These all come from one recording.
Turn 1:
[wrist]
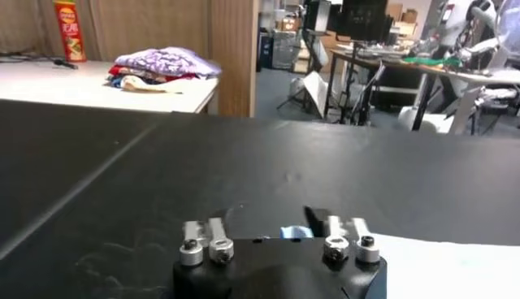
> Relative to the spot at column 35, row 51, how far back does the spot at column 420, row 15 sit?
4331 millimetres
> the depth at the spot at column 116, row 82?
720 millimetres
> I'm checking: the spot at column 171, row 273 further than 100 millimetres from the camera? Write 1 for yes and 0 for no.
1
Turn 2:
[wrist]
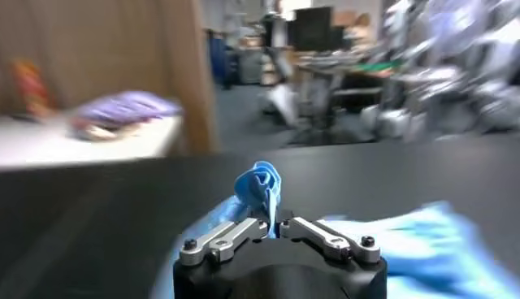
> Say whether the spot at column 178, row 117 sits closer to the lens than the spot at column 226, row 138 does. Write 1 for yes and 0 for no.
1
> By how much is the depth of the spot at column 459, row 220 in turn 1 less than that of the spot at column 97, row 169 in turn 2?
280 millimetres
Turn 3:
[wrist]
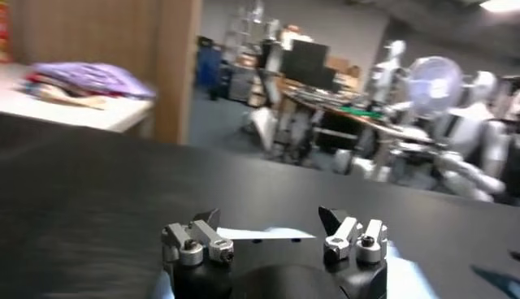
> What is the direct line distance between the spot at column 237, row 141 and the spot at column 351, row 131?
1750 millimetres
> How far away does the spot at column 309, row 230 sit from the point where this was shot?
388 millimetres
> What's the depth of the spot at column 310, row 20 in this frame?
6402 millimetres
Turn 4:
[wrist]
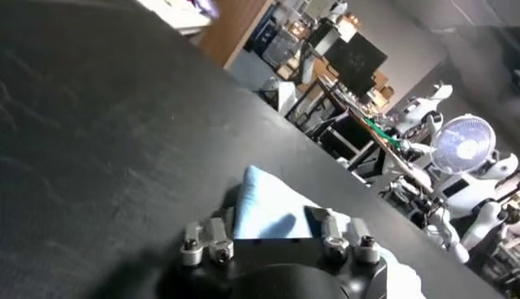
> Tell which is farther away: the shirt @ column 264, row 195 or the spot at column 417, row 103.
The spot at column 417, row 103
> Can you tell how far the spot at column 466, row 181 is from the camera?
1779 millimetres
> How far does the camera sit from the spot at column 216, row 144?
307 millimetres
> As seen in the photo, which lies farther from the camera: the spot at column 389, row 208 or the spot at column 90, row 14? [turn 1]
The spot at column 90, row 14
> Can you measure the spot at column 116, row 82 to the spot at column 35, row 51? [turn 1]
945 millimetres
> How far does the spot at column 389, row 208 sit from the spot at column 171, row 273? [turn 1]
244 millimetres
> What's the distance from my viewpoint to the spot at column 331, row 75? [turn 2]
2151 millimetres
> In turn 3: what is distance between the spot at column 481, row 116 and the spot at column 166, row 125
1877 millimetres
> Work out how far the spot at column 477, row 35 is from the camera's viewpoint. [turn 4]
4899 millimetres
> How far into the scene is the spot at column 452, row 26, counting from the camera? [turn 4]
5059 millimetres
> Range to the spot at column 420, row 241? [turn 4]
591 millimetres
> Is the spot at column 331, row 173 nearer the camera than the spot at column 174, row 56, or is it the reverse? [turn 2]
The spot at column 331, row 173
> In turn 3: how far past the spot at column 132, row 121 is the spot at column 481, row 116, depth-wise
872 millimetres
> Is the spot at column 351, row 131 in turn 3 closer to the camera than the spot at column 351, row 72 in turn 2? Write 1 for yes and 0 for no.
0
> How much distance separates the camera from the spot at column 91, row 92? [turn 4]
228 millimetres
